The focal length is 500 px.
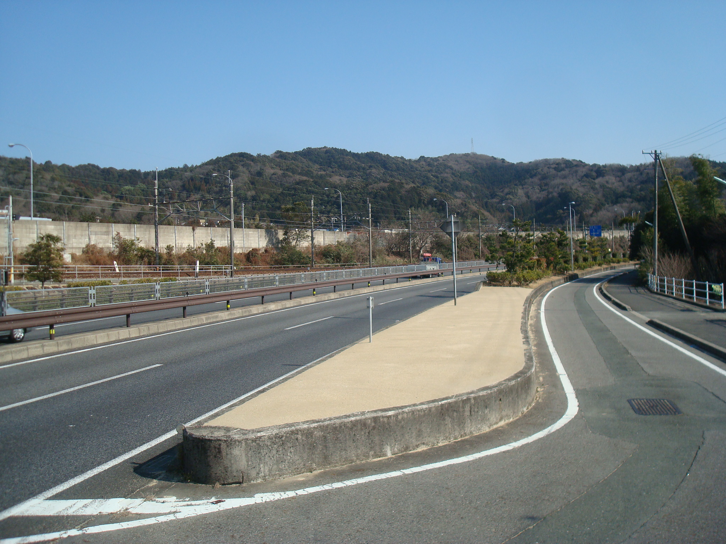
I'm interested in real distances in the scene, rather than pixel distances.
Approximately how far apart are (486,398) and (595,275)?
225ft

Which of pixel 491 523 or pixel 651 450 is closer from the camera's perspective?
pixel 491 523

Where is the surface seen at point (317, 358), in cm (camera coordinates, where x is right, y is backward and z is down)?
(-98, -1072, 185)

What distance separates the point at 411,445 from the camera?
5402 mm

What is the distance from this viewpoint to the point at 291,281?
97.2 feet

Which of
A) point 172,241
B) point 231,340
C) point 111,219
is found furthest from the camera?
point 111,219

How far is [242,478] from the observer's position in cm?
457

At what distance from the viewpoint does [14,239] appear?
4269 centimetres

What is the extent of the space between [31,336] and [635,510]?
606 inches

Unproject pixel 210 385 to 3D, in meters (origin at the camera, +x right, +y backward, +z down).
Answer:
(-2.56, -8.40, 1.91)

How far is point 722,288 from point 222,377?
2451cm

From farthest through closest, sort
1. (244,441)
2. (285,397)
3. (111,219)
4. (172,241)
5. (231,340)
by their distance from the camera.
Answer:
(111,219)
(172,241)
(231,340)
(285,397)
(244,441)

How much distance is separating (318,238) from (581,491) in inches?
2822

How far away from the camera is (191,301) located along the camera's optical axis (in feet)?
57.9

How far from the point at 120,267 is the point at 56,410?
43.3 m

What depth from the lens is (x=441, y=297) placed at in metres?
27.2

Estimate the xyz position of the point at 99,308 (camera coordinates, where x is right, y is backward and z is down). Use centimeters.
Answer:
(-726, -1377, 101)

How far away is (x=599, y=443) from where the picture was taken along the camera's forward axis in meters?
5.62

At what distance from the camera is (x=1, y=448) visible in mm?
5555

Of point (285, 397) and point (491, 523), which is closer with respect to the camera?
point (491, 523)

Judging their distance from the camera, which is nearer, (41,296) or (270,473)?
(270,473)

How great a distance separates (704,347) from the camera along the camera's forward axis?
39.1 ft

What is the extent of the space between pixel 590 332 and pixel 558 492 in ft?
41.4
